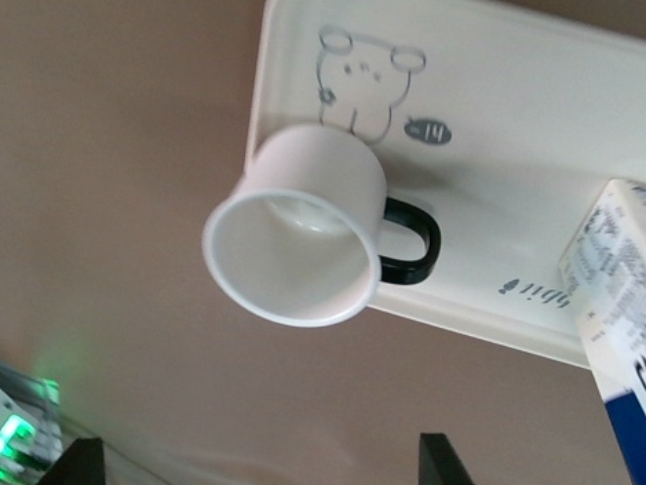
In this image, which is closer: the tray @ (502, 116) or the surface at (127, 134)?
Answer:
the tray @ (502, 116)
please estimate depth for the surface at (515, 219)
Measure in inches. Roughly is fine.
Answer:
13 in
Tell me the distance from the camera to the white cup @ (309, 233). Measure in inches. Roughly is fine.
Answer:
15 in
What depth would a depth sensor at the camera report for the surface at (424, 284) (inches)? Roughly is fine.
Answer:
15 in
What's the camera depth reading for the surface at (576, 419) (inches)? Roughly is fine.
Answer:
17 in
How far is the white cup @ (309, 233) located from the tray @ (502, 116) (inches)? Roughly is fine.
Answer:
6 in
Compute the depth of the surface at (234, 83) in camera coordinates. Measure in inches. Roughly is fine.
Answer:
13 in
